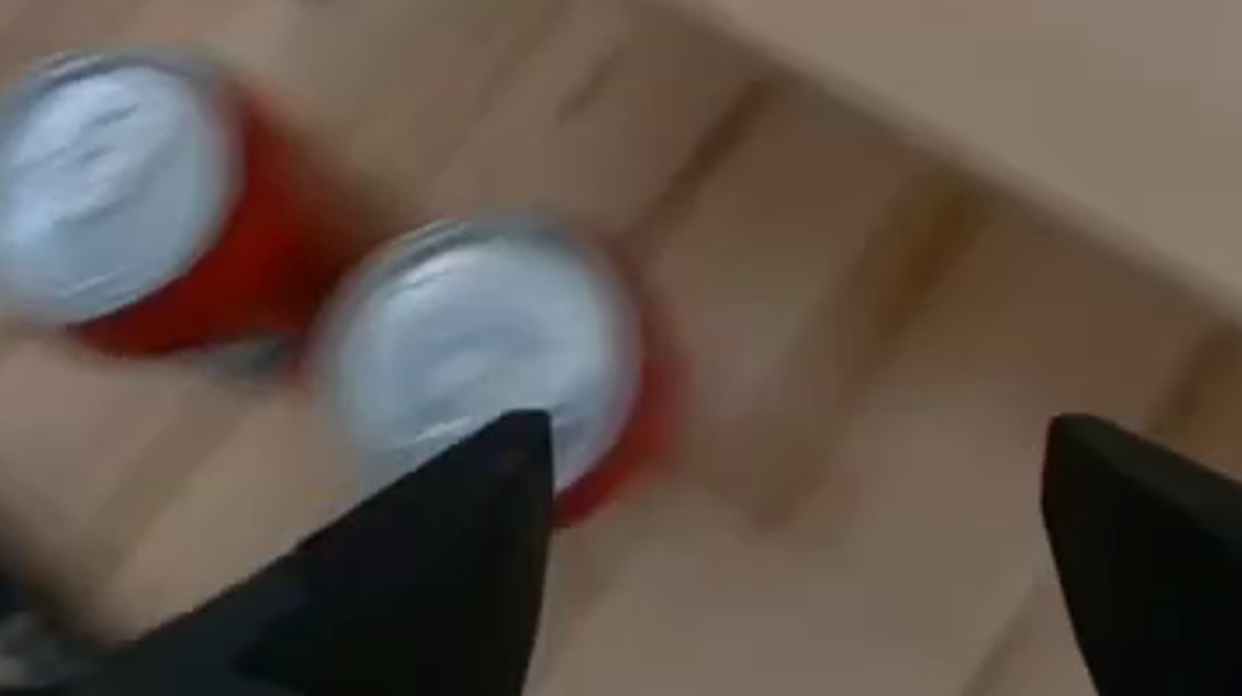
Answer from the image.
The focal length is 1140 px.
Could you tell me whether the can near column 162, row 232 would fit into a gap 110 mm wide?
yes
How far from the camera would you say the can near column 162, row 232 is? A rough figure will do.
214 mm
